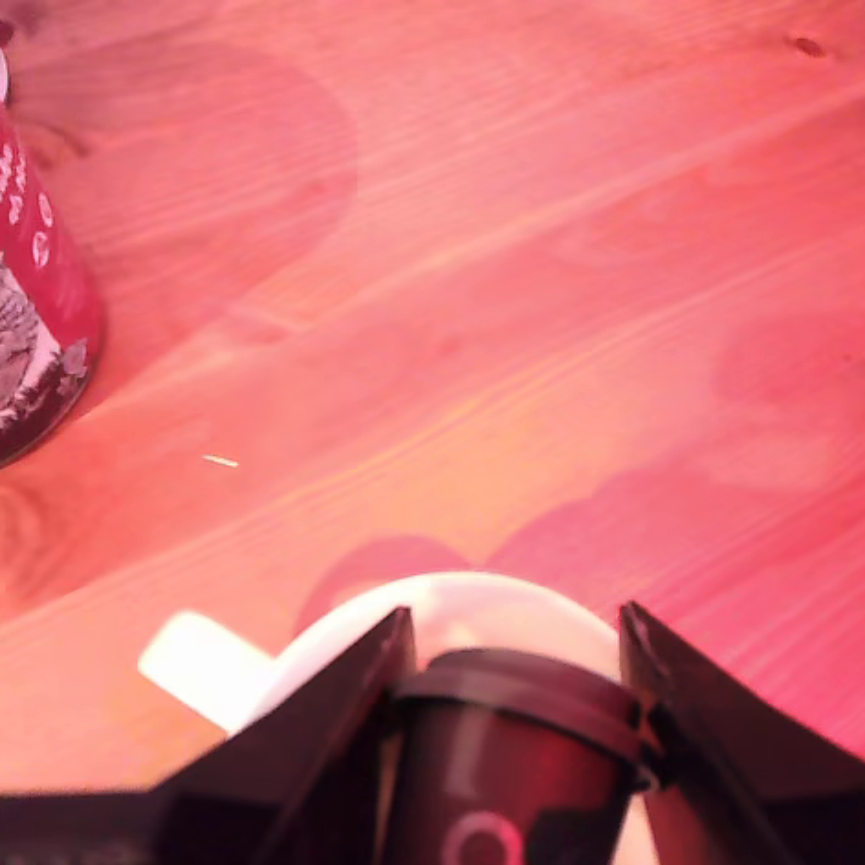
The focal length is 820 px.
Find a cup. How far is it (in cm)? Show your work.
Location: (521, 750)
Edges: (400, 764), (638, 764)
Apparent size = 638 - 400 = 238 px
Actual size ≈ 2.7 cm
Depth = focal length * actual size / apparent size = 820 * 2.7 / 238 = 9.3 cm
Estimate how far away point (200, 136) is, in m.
0.285
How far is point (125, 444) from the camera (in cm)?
23.5
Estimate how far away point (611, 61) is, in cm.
32.3
